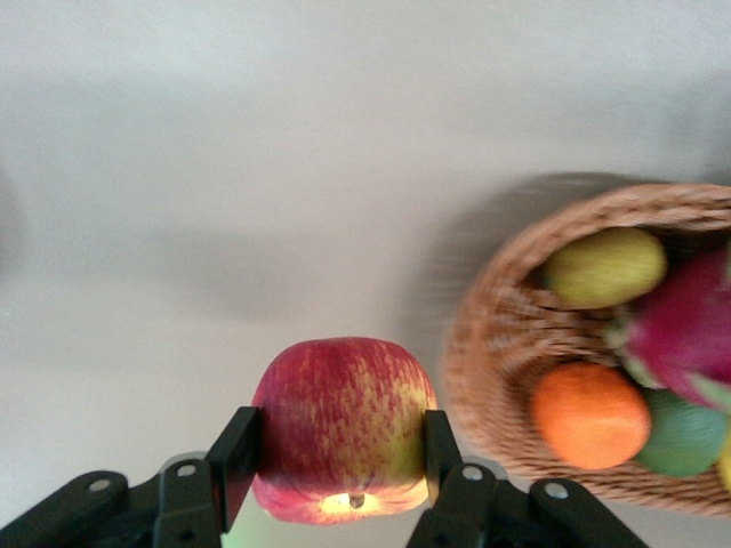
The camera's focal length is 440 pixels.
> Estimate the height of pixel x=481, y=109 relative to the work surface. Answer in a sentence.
It's 0.0 inches up.
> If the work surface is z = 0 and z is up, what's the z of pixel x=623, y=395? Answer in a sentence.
Its height is 2.3 inches.
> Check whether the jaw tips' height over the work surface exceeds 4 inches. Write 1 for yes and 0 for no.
1.
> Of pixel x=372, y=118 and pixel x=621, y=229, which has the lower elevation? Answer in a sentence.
Pixel x=372, y=118 is lower.
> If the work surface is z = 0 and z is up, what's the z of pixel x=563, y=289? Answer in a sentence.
It's 2.4 inches up.
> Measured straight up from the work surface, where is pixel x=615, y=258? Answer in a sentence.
Its height is 2.6 inches.
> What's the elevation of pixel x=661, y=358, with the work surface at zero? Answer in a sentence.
Its height is 3.1 inches.
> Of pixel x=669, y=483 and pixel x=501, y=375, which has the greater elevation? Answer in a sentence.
Pixel x=669, y=483 is higher.
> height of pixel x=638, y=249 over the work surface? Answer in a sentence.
It's 2.4 inches up.
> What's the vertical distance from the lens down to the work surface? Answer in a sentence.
The camera is at 12.3 inches.
